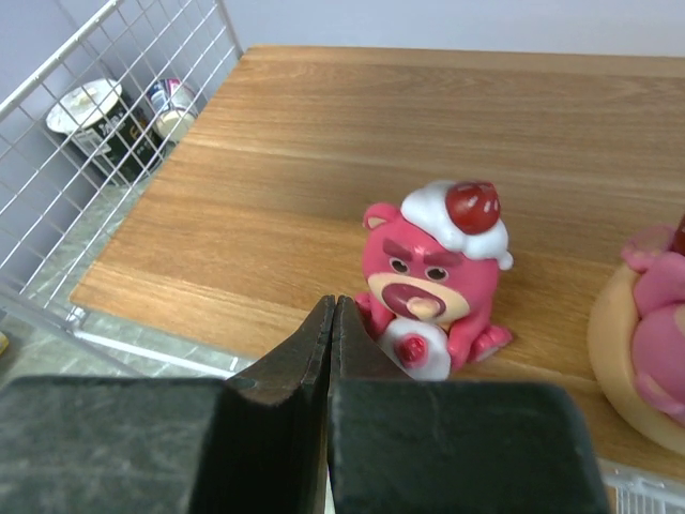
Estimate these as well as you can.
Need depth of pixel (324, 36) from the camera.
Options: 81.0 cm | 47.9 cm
47.9 cm
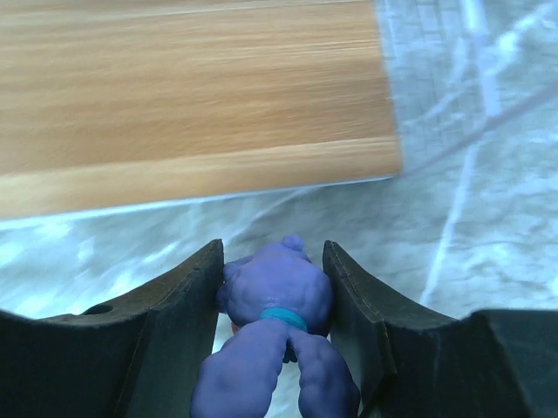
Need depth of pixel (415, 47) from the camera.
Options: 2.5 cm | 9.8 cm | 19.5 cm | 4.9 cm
19.5 cm
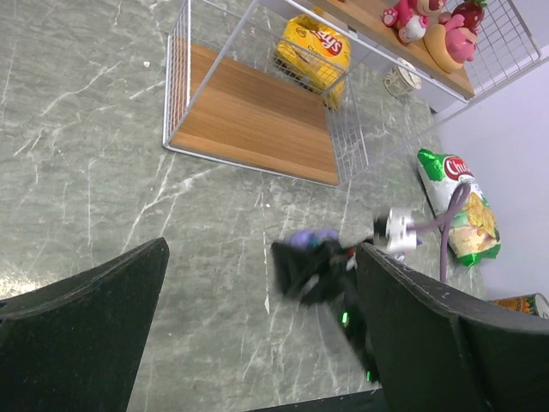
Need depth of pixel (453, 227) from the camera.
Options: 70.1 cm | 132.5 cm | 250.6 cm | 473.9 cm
70.1 cm
